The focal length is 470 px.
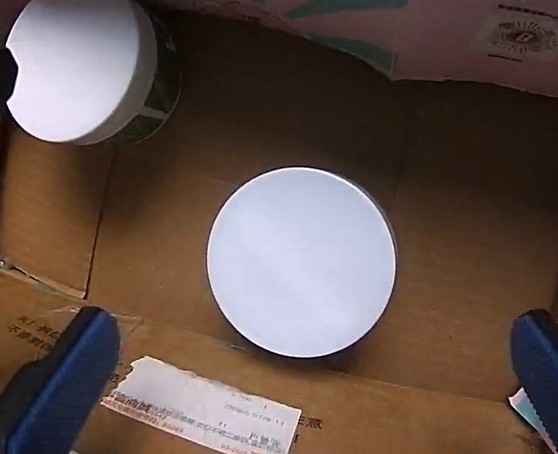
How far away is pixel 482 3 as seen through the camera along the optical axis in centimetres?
10.9

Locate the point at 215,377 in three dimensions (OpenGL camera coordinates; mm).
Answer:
(-26, -60, -177)

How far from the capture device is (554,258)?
0.177 m

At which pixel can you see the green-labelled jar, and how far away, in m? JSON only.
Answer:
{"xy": [79, 71], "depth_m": 0.163}

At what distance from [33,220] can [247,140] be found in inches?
5.24

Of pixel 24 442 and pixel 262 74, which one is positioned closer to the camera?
pixel 24 442

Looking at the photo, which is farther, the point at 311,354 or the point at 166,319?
the point at 166,319

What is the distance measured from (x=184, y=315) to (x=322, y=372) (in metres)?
0.071

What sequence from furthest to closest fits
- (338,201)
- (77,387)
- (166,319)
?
(166,319), (338,201), (77,387)

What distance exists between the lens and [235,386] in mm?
174

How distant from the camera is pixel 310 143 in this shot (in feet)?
0.647

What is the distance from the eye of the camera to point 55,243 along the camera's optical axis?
0.233m

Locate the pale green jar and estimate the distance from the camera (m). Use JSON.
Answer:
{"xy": [303, 261], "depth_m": 0.162}

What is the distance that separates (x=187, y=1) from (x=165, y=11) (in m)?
0.025

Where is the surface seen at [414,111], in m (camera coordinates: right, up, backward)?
(0.057, 0.048, -0.185)

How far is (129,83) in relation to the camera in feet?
0.527

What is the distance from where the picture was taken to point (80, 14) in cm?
16.0

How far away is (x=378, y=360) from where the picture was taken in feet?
0.651

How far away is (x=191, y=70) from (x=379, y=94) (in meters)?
0.087
